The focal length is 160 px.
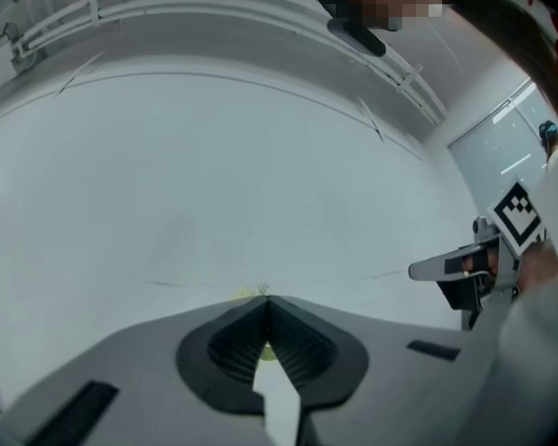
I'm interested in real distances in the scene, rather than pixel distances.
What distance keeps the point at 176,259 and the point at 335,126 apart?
863 millimetres

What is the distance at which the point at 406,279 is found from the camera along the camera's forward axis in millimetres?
587

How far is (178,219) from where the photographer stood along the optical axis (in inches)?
13.21

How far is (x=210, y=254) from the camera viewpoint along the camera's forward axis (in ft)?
1.12

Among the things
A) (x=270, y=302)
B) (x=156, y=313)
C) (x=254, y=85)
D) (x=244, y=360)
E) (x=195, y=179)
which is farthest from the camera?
(x=254, y=85)

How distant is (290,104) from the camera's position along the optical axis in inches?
25.08

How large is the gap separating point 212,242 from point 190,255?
0.06 meters

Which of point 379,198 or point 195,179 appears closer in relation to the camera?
point 195,179

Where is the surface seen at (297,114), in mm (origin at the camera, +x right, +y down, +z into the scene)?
(90, -486, 629)

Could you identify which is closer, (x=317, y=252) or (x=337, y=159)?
(x=317, y=252)

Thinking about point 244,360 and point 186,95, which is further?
point 186,95

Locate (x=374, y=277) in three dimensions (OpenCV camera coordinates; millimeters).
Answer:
(342, 193, 516)

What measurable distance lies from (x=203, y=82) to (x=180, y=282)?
783 mm

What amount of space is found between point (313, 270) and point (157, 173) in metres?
0.51

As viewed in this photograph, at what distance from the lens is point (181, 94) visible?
0.45 metres

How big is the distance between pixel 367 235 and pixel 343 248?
14.3 centimetres

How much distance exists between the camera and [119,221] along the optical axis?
0.27 meters

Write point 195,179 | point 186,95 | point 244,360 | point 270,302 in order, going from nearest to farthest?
point 244,360, point 270,302, point 195,179, point 186,95

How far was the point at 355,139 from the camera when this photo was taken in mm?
742

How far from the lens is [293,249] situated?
0.43 meters

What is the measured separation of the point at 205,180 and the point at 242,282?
281mm

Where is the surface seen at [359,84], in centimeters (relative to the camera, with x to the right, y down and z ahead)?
(71.8, -117.6, 103.8)

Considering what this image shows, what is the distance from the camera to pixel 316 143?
1.988ft
